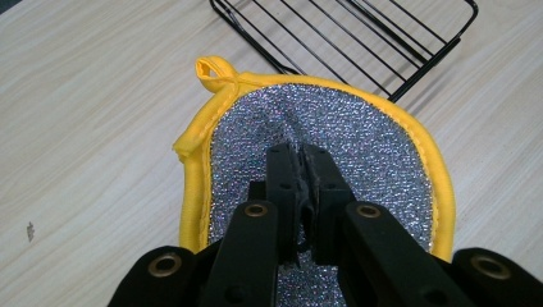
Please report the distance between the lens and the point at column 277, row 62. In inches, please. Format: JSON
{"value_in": 10.3}
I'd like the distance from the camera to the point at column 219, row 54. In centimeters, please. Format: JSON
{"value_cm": 26.9}
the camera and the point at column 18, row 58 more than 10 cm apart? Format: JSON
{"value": true}
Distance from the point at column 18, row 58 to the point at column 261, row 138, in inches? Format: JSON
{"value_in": 11.5}
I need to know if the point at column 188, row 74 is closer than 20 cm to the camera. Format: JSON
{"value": false}
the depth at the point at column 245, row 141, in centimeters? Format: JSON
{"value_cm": 14.5}
